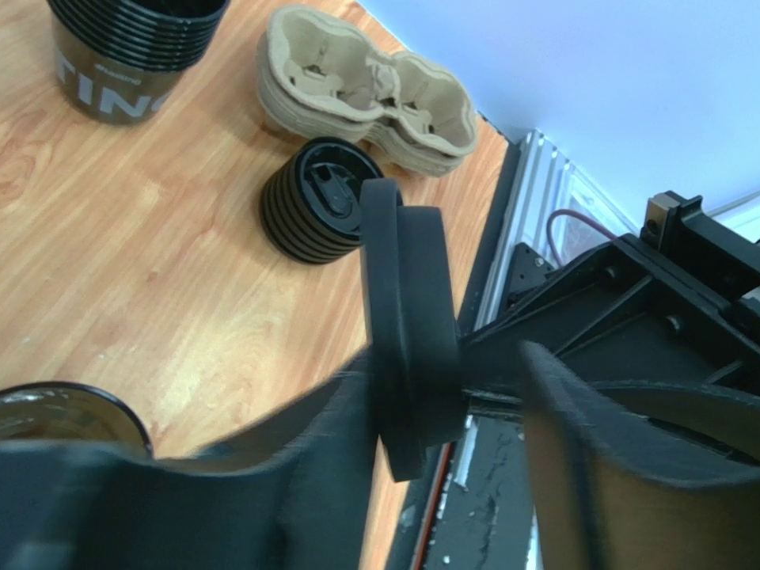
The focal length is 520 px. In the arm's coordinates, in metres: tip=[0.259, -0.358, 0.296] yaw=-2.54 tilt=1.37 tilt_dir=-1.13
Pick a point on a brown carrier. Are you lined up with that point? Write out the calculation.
Brown carrier: pixel (370, 89)
Where the gripper would land if it went straight down: (203, 454)
Offset right in the image ~ 0.058 m
Offset up in the image ~ 0.313 m
Image right, in the arm's axes = (cos(yaw), sin(yaw)) = (cos(-2.54), sin(-2.54)) = (-0.824, -0.566)
Image up, in the arm's axes = (-sin(yaw), cos(yaw)) = (0.566, -0.824)
Move = offset right * image right + offset up * image up = 0.058 * (-0.824, -0.566) + 0.313 * (0.566, -0.824) = (0.129, -0.291) m
Target = tip + move = (0.259, -0.358) + (0.129, -0.291) = (0.388, -0.649) m
Length of the move = sqrt(0.129**2 + (-0.291)**2) = 0.318 m
Lined up (within 0.02 m)? 0.318 >= 0.02, so no
